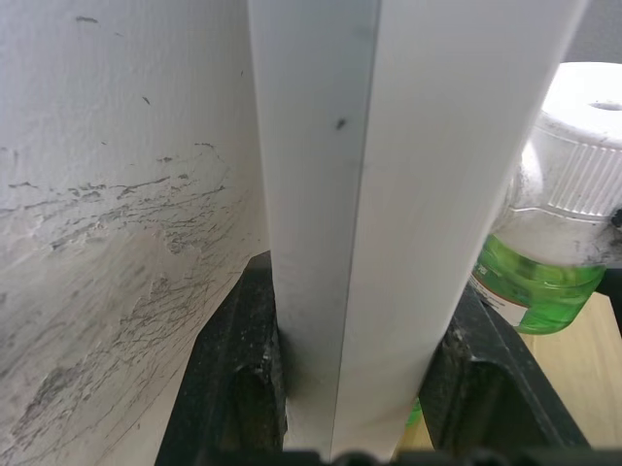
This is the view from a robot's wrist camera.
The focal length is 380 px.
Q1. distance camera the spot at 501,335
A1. approximately 6.2 centimeters

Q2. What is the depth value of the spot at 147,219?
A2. approximately 9.3 centimeters

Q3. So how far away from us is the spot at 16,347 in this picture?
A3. approximately 7.5 centimeters

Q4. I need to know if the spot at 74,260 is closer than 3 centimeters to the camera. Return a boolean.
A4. false

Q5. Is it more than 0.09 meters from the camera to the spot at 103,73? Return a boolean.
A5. false

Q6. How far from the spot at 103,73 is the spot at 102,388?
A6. approximately 8.3 centimeters

